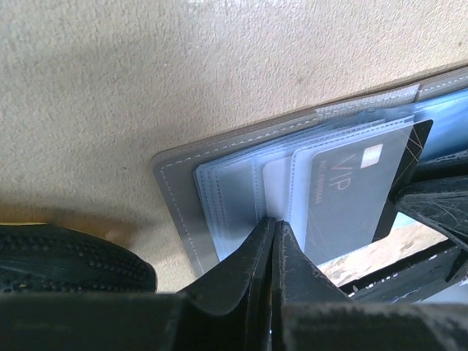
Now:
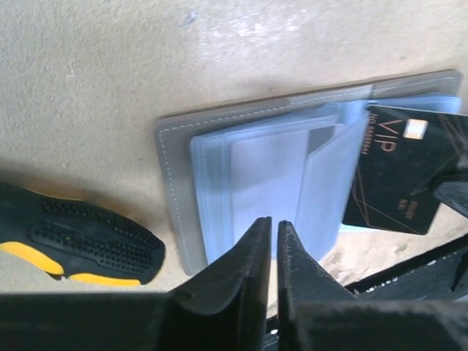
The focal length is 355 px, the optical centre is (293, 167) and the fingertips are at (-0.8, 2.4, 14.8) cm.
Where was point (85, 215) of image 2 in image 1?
[47, 249]
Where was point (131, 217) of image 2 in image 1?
[111, 237]
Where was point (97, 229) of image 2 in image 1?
[65, 268]
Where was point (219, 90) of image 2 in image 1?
[234, 81]
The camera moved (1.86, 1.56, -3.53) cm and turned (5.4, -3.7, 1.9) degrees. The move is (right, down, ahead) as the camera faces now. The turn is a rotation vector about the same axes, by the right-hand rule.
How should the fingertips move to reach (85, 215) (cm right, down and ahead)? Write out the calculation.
Same point in image 1: (47, 249)
Lens distortion: small
Corrected for the turn = (47, 249) rotated by (-5.4, 3.7, -1.9) degrees = (77, 289)
Shift in y = 289 - 215 = 74 px
Pixels from centre = 289 - 167 = 122 px
Depth = (focal length * move down - pixels from centre * move ahead) / shift = (355 * 1.56 - 122 * (-3.53)) / 74 = (553.8 - (-430.66)) / 74 = 984.46 / 74 = 13.3 cm
Right of the camera = (x - centre x) * depth / focal length = (85 - 293) * 13.3 / 355 = -7.8 cm
Down from the camera = (y - centre y) * depth / focal length = (215 - 167) * 13.3 / 355 = 1.8 cm
Offset = (right, down, depth) - fingertips = (-7.8, 1.8, 13.3) - (-0.8, 2.4, 14.8) = (-7.0, -0.6, -1.5) cm
Would the fingertips close on that exact spot? no
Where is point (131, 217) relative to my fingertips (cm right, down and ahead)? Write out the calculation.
Same point in image 1: (111, 237)
Lens distortion: small
Corrected for the turn = (111, 237) rotated by (-5.4, 3.7, -1.9) degrees = (138, 275)
Shift in y = 275 - 217 = 58 px
Pixels from centre = 275 - 167 = 108 px
Depth = (focal length * move down - pixels from centre * move ahead) / shift = (355 * 1.56 - 108 * (-3.53)) / 58 = (553.8 - (-381.24)) / 58 = 935.04 / 58 = 16.1 cm
Right of the camera = (x - centre x) * depth / focal length = (131 - 293) * 16.1 / 355 = -7.3 cm
Down from the camera = (y - centre y) * depth / focal length = (217 - 167) * 16.1 / 355 = 2.3 cm
Offset = (right, down, depth) - fingertips = (-7.3, 2.3, 16.1) - (-0.8, 2.4, 14.8) = (-6.5, -0.1, 1.3) cm
Would the fingertips close on that exact spot? no
